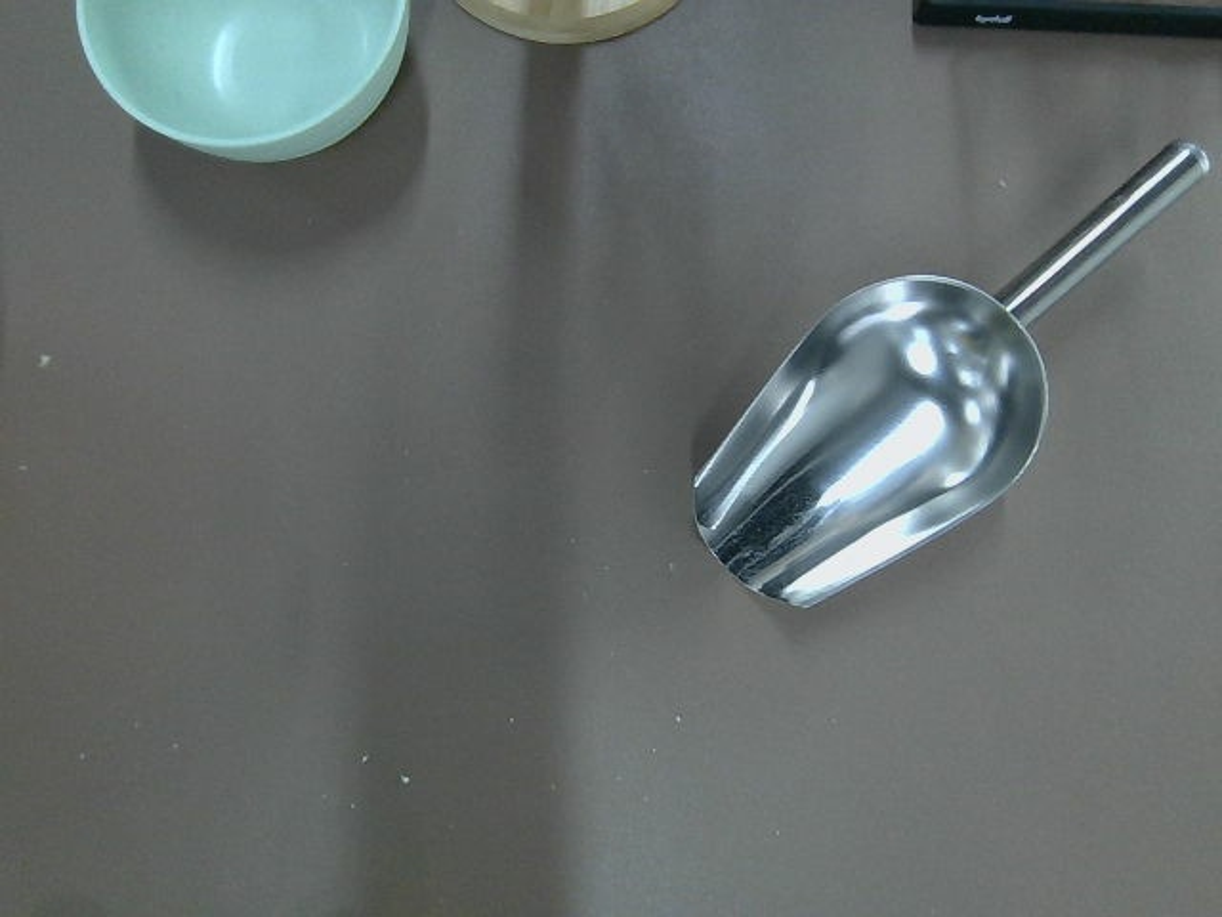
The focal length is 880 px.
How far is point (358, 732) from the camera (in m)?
0.376
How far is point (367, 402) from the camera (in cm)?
39.0
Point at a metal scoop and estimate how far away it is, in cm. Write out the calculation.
Position in the image: (902, 419)
Opposite edges: (912, 278), (1026, 465)
Size in pixels = √((1026 − 912)² + (465 − 278)²) = 219 px
Real size ≈ 8.5 cm
Distance from the camera = focal length × real size / size in pixels = 880 × 8.5 / 219 = 34.2 cm
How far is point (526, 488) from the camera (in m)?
0.384
